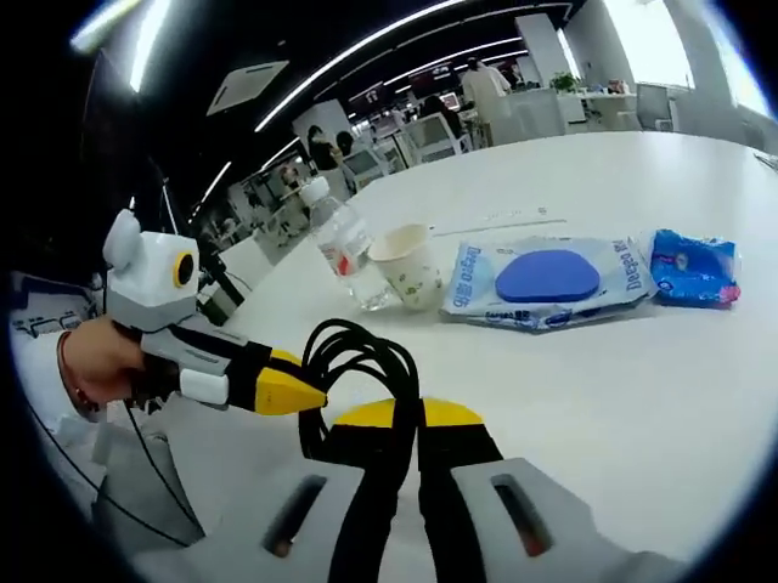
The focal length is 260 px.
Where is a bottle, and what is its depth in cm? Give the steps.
Location: (338, 230)
Opposite edges: (324, 256), (368, 231)
Size in pixels = √((368 − 324)² + (256 − 231)²) = 51 px
True size ≈ 5.7 cm
Distance = focal length × true size / size in pixels = 260 × 5.7 / 51 = 29.1 cm
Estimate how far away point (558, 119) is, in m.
0.989
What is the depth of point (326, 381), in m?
0.171
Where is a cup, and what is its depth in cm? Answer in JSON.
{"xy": [415, 278], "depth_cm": 26.1}
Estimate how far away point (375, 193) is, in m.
0.875
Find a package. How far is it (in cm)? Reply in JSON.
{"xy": [474, 303], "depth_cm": 25.7}
